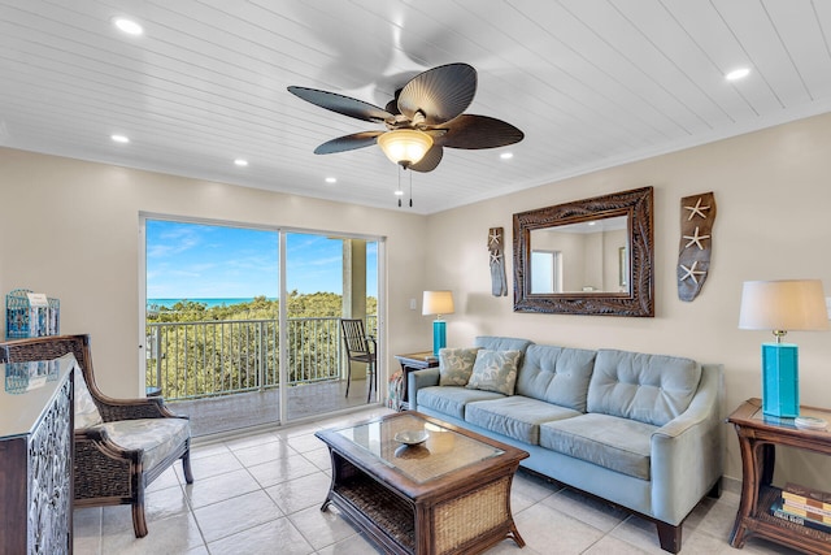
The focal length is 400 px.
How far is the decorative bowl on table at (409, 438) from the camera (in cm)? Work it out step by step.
Endpoints: (393, 438), (429, 437)
Real size ≈ 21.3 cm
Size in pixels = sqrt((429 - 393)^2 + (438 - 437)^2) = 36 px
Depth = focal length * real size / size in pixels = 400 * 21.3 / 36 = 236.7 cm
